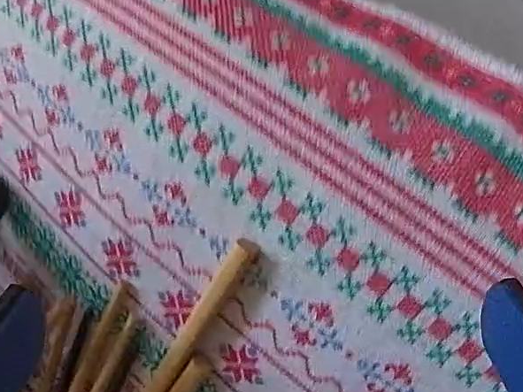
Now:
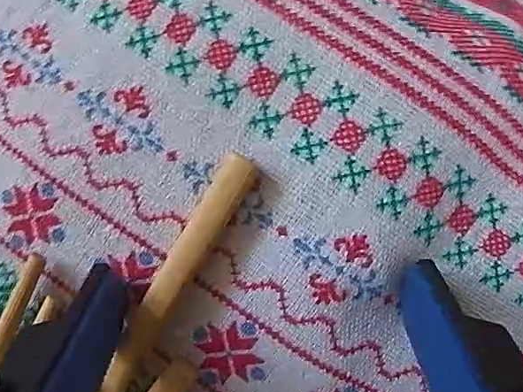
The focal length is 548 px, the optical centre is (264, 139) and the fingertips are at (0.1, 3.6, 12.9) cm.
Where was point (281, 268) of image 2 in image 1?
[273, 317]
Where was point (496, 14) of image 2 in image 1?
[484, 112]
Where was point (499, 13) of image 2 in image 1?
[489, 110]
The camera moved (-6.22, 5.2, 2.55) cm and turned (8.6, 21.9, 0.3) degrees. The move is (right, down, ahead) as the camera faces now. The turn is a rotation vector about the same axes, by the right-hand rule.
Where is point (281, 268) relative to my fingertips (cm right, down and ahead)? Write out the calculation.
In image 1: (273, 317)
Lens distortion: small
Corrected for the turn = (273, 317) rotated by (-8.6, -21.9, -0.3) degrees = (48, 432)
Parallax in x = 48 - 281 = -233 px
Pixels from centre = 48 - 264 = -216 px
Depth = (focal length * move right - pixels from centre * move ahead) / parallax = (548 * (-6.22) - (-216) * 2.55) / (-233) = (-3408.56 - (-550.8)) / (-233) = -2857.76 / (-233) = 12.3 cm
Right of the camera = (x - centre x) * depth / focal length = (281 - 264) * 12.3 / 548 = 0.4 cm
Down from the camera = (y - centre y) * depth / focal length = (268 - 139) * 12.3 / 548 = 2.9 cm
From the fingertips = (right, down, depth) - fingertips = (0.4, 2.9, 12.3) - (0.1, 3.6, 12.9) = (0.3, -0.7, -0.6) cm
If I closed now, would that point be between the fingertips? yes
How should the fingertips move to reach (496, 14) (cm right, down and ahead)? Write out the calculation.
In image 1: (484, 112)
Lens distortion: large, but it mostly cancels out here
Corrected for the turn = (484, 112) rotated by (-8.6, -21.9, -0.3) degrees = (264, 194)
Parallax in x = 264 - 496 = -232 px
Pixels from centre = 264 - 264 = 0 px
Depth = (focal length * move right - pixels from centre * move ahead) / parallax = (548 * (-6.22) - 0 * 2.55) / (-232) = (-3408.56 - 0) / (-232) = -3408.56 / (-232) = 14.7 cm
Right of the camera ≈ 6.8 cm
Down from the camera ≈ -3.6 cm
From the fingertips = (right, down, depth) - fingertips = (6.8, -3.6, 14.7) - (0.1, 3.6, 12.9) = (6.7, -7.2, 1.8) cm
If I closed now, would that point be between the fingertips? no
